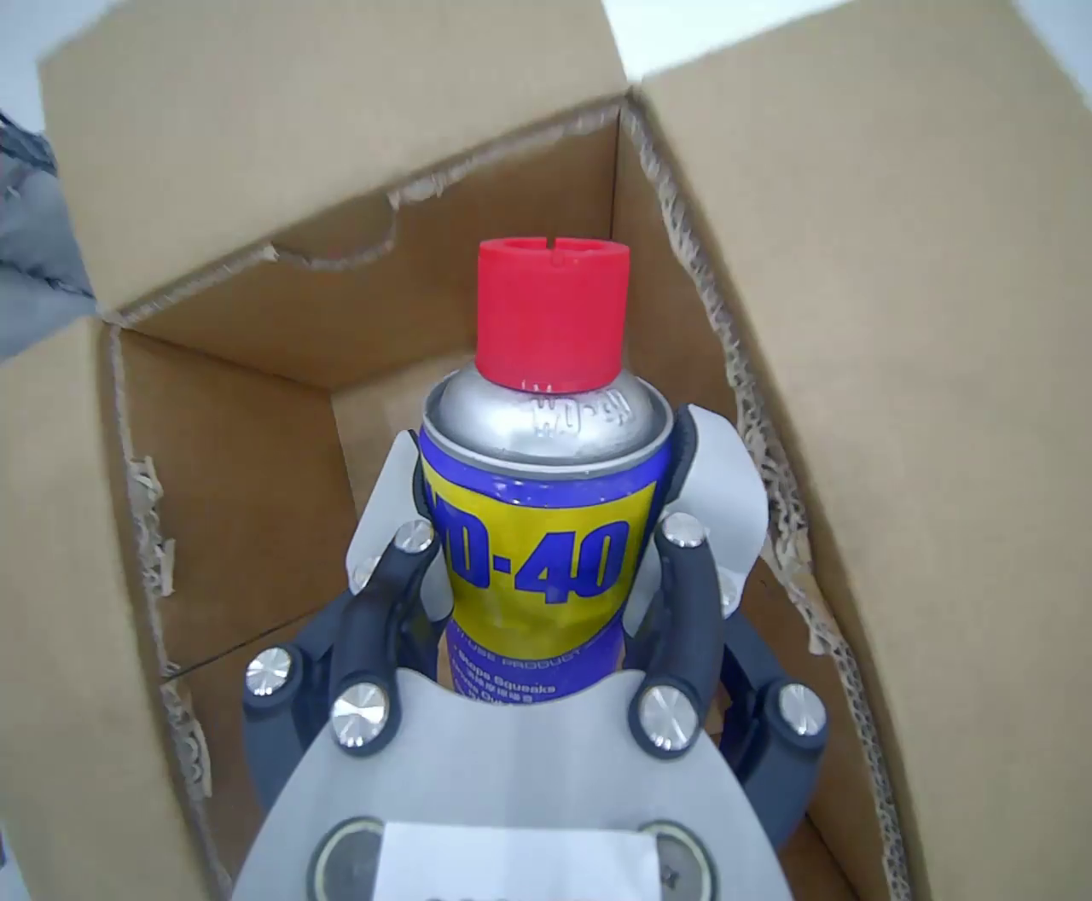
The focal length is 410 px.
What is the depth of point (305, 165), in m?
0.14
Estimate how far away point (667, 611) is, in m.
0.07
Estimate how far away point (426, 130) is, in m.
0.14
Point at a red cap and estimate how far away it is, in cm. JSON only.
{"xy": [549, 311], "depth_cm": 7.8}
